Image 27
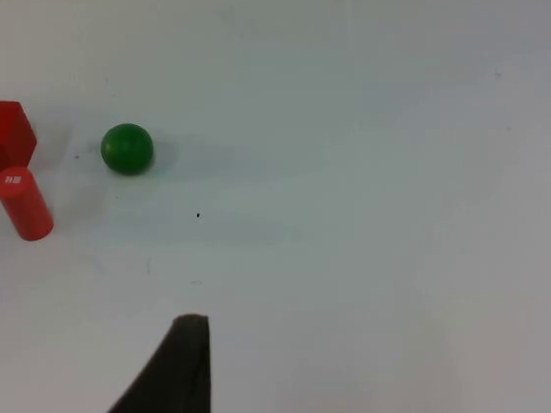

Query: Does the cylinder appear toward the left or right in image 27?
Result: left
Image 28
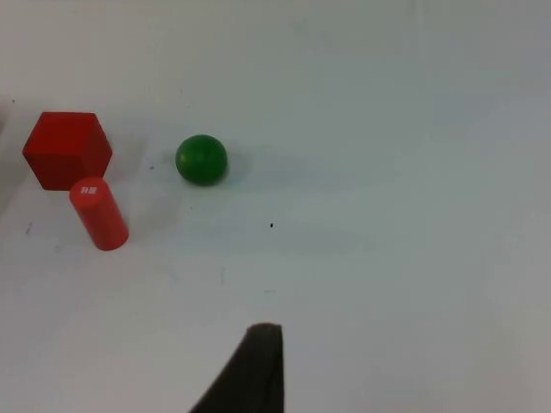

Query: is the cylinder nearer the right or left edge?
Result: left
